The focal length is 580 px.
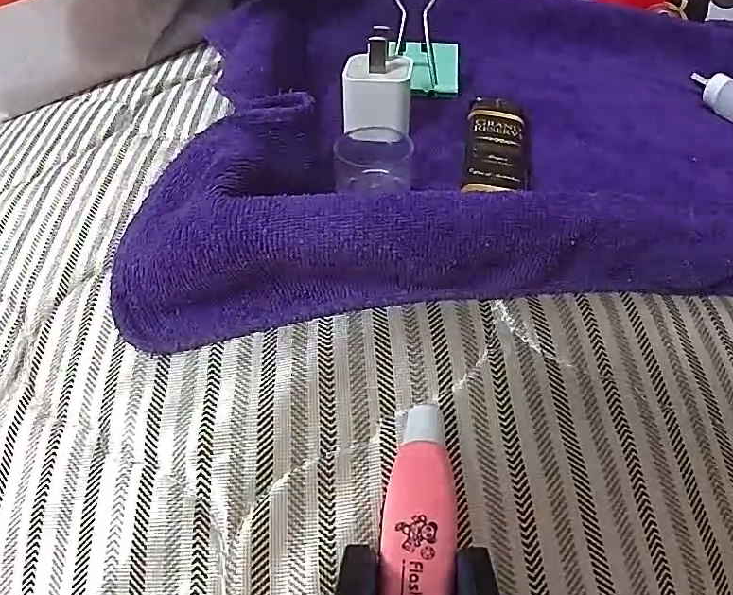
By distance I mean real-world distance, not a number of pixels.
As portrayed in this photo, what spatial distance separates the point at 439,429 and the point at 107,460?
0.290 ft

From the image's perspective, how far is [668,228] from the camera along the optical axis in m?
0.151

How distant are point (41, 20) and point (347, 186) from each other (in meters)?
0.202

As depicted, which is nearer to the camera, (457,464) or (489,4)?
(457,464)

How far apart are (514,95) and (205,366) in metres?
0.192

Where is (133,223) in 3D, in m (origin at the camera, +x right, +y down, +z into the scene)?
(-0.068, -0.024, 0.162)

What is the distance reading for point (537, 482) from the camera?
0.432 ft

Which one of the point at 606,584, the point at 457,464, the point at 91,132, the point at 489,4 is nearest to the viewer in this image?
the point at 606,584

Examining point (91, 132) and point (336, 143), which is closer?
point (336, 143)

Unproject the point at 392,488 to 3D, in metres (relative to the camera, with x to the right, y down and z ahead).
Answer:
(0.006, 0.041, 0.121)

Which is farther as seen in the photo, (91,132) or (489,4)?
(489,4)

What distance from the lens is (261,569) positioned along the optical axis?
11.9 cm

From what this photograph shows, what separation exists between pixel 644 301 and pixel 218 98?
219 millimetres

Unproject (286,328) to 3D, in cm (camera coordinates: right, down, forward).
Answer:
(-2.4, 0.9, 17.0)

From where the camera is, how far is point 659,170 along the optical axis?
0.220 meters

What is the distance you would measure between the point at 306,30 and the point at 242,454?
0.226m

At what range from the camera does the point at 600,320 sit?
16.6 cm

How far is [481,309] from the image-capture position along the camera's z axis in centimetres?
17.1

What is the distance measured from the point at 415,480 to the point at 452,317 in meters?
0.060

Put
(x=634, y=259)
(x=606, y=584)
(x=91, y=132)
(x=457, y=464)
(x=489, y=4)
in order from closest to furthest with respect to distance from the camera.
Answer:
(x=606, y=584), (x=457, y=464), (x=634, y=259), (x=91, y=132), (x=489, y=4)

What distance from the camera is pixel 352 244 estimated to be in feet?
0.481

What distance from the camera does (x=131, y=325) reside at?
0.527 ft

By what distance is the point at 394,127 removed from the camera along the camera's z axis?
22.5 cm
